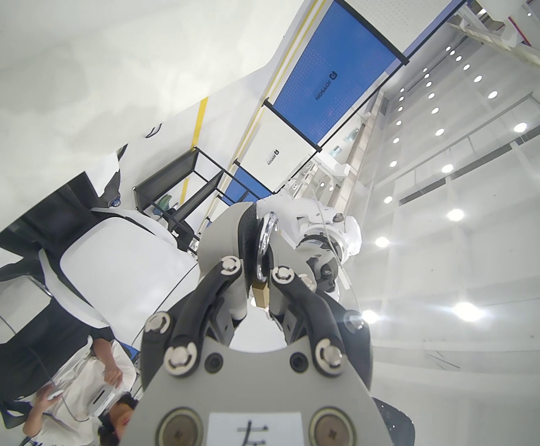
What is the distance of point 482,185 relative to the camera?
5839mm

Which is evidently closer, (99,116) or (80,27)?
(80,27)

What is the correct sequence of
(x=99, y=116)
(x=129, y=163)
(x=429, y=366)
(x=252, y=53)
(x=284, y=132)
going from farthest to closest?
(x=429, y=366), (x=284, y=132), (x=129, y=163), (x=252, y=53), (x=99, y=116)

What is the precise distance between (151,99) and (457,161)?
9575 mm

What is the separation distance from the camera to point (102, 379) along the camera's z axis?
1.033 meters

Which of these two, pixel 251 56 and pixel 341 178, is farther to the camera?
pixel 341 178

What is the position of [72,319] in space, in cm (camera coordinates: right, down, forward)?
(-87.9, 44.2, 87.1)

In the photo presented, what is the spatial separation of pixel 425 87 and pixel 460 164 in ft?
13.569

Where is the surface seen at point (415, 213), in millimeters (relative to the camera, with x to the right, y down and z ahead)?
(5869, -371, 7560)

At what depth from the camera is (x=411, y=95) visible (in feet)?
28.241

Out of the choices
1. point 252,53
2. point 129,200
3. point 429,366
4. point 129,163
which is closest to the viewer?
point 252,53

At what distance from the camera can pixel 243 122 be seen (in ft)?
9.756

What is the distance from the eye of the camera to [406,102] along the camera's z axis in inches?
343.04

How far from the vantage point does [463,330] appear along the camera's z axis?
210.76 inches

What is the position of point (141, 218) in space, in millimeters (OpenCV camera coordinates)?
(-304, -11, 496)

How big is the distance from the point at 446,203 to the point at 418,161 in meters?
1.956

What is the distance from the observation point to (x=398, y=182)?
814.9 centimetres

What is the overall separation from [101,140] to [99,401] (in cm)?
139.9

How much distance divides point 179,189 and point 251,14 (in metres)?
2.573

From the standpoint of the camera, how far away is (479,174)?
597.9 centimetres

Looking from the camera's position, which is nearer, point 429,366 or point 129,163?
point 129,163

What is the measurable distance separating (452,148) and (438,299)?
5.287m

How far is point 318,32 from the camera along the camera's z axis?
217.8 centimetres
